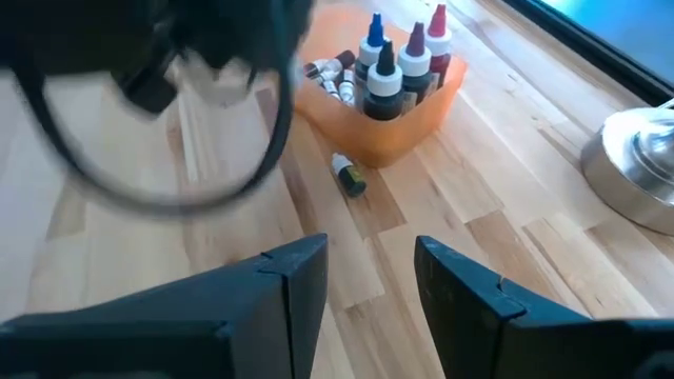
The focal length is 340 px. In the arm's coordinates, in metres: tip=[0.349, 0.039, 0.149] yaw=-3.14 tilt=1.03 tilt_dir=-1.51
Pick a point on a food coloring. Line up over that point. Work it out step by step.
Food coloring: at (401, 64)
Where the gripper would land: (379, 361)
Offset right in the image ≈ 0.029 m
Offset up in the image ≈ 0.196 m
Image right, in the arm's axes = (cos(yaw), sin(yaw)) = (cos(-3.14), sin(-3.14)) = (-1.000, -0.002)
Image up, in the arm's axes = (-sin(yaw), cos(yaw)) = (0.002, -1.000)
Move = offset right × image right + offset up × image up = 0.029 × (-1.000, -0.002) + 0.196 × (0.002, -1.000) = (-0.029, -0.196) m
Target = tip + move = (0.349, 0.039) + (-0.029, -0.196) = (0.320, -0.157) m
Length of the move = √((-0.029)² + (-0.196)²) = 0.198 m
Lined up before the move (within 0.02 m)? 0.198 ≥ 0.02, so no
